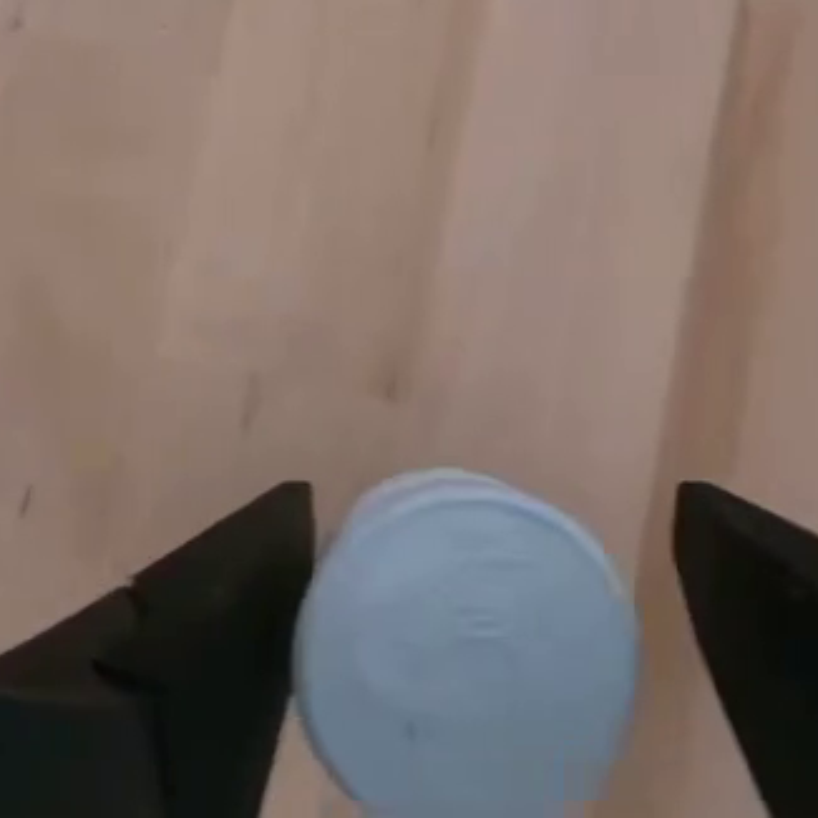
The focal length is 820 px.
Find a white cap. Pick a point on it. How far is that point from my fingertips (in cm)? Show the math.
Where the fingertips would meet: at (506, 510), depth ≈ 10.9 cm
White cap: at (469, 627), depth ≈ 7.7 cm
Ahead = object depth − fingertip depth = 7.7 − 10.9 = -3.2 cm
Right of the fingertips ≈ -0.7 cm
Down from the fingertips ≈ 0.6 cm
Distance = √(ahead² + right² + down²) = √((-3.2)² + (-0.7)² + 0.6²) = 3.3 cm
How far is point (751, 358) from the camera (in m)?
0.151
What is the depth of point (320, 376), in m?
0.147
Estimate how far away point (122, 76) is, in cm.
14.9
